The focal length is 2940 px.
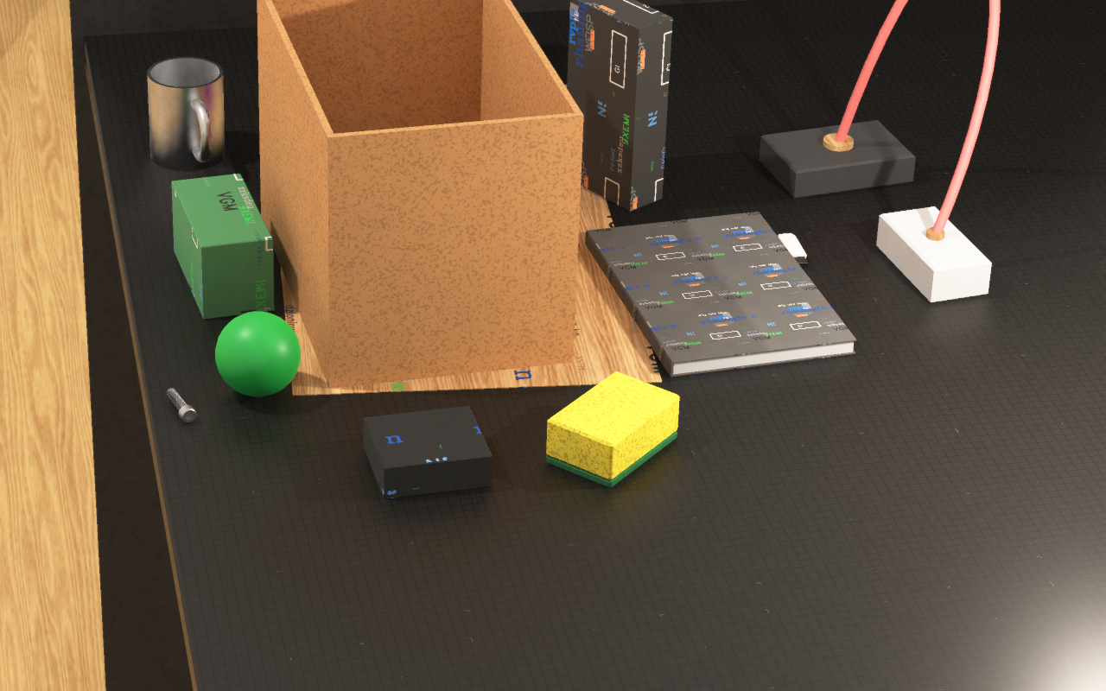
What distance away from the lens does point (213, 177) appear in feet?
8.153

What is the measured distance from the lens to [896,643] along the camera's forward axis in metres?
2.050

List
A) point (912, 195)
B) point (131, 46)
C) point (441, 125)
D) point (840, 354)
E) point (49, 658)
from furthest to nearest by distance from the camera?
point (49, 658)
point (131, 46)
point (912, 195)
point (840, 354)
point (441, 125)

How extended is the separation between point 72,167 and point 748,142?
196.1 cm

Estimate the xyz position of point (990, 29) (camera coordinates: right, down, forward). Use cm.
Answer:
(36.9, -26.6, 248.1)

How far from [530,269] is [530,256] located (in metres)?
0.012

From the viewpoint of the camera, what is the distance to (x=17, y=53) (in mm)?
4820

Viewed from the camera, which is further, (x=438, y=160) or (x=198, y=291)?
(x=198, y=291)

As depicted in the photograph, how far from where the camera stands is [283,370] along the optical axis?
7.472 feet

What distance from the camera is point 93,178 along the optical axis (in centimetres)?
296.9

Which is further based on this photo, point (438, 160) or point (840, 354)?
point (840, 354)

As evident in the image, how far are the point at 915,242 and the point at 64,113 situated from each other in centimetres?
240.2

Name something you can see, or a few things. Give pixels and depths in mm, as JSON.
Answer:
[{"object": "box", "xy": [427, 452], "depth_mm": 2194}]

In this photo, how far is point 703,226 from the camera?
255.3 centimetres

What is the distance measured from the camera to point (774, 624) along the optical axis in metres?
2.065

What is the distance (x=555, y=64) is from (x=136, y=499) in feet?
2.289

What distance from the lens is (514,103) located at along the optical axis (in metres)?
2.447

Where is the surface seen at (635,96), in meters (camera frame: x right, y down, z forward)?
(0.071, -0.216, 2.546)
